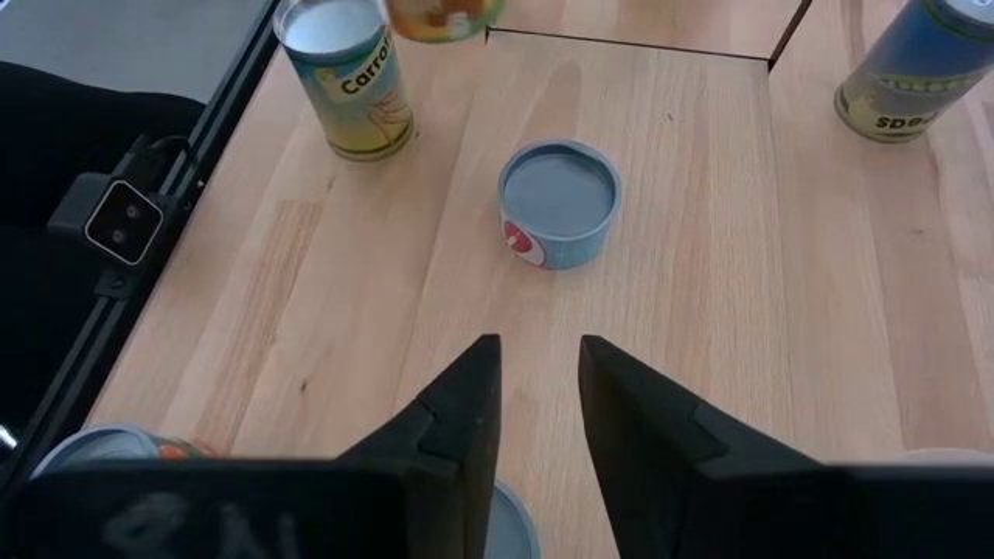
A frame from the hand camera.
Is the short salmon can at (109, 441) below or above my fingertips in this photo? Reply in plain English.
In the photo, the short salmon can at (109, 441) is below the fingertips.
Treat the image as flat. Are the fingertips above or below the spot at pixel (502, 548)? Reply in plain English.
The fingertips appear above the spot at pixel (502, 548) in the image.
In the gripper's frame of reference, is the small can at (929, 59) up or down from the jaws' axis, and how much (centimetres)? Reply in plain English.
The TCP, moving up or down in the gripper's frame to center on the small can at (929, 59), needs to go 7.5 cm up.
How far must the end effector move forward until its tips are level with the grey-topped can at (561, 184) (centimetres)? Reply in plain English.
The axial distance from the jaws to the grey-topped can at (561, 184) is 18.1 cm.
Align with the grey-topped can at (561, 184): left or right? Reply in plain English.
In this image, the grey-topped can at (561, 184) sits on the gripper's right.
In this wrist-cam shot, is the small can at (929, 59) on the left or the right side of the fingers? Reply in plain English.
The small can at (929, 59) is positioned to the gripper's right.
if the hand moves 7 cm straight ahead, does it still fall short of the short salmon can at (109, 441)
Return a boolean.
True
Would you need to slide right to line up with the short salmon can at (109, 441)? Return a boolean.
False
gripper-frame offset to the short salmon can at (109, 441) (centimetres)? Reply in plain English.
The hand-frame displacement from the fingertips to the short salmon can at (109, 441) is 19.4 cm to the left, 10.0 cm down and 9.9 cm forward.
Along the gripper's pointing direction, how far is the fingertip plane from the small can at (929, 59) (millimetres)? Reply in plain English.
The approach-axis offset between the TCP and the small can at (929, 59) is 250 mm.
